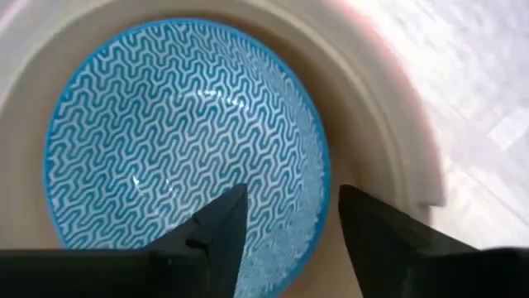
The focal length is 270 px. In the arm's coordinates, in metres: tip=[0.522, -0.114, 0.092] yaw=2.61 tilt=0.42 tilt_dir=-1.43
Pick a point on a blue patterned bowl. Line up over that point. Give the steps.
Blue patterned bowl: at (166, 141)
Going straight down, the gripper lands at: (291, 195)
Offset right in the image ≈ -0.052 m
Offset up in the image ≈ 0.022 m
Image right, in the arm's axes = (cos(yaw), sin(yaw)) = (cos(2.61), sin(2.61)) = (-0.862, 0.507)
Image up, in the arm's axes = (-sin(yaw), cos(yaw)) = (-0.507, -0.862)
Move = offset right × image right + offset up × image up = -0.052 × (-0.862, 0.507) + 0.022 × (-0.507, -0.862) = (0.034, -0.045) m
New position = tip + move = (0.522, -0.114) + (0.034, -0.045) = (0.556, -0.159) m
Length of the move = √(0.034² + (-0.045)²) = 0.056 m
Lined up before moving (within 0.02 m)? 0.056 ≥ 0.02, so no
